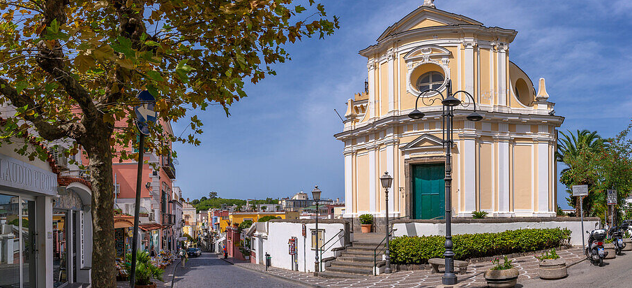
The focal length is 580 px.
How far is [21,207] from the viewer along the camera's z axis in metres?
10.7

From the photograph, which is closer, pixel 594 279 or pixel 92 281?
pixel 92 281

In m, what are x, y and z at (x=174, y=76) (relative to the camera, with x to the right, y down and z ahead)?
(-1.78, -0.85, 7.29)

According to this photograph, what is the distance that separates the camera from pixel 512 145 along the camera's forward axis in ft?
84.9

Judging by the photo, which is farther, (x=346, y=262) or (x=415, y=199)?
(x=415, y=199)

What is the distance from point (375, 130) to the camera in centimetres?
2747

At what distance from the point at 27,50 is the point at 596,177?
31.9 meters

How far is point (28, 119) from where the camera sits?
6.84 m

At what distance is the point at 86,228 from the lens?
15949 mm

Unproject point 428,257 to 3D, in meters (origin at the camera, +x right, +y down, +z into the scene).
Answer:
(3.54, 3.56, 18.44)

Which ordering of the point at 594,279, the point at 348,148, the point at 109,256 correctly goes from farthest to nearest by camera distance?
the point at 348,148
the point at 594,279
the point at 109,256

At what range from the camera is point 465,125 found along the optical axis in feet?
81.6

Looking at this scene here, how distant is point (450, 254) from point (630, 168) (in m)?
22.0

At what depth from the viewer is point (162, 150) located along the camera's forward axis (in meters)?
9.02

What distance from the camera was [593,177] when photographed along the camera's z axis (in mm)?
32003

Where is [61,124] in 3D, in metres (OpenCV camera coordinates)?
(-3.28, -0.26, 7.42)

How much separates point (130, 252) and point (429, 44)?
1499cm

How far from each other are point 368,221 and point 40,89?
2030cm

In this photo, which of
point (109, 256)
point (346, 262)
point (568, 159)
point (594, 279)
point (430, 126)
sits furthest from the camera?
point (568, 159)

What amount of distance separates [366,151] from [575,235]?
999 centimetres

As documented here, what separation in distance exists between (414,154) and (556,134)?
24.1 ft

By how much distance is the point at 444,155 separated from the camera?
81.1 feet
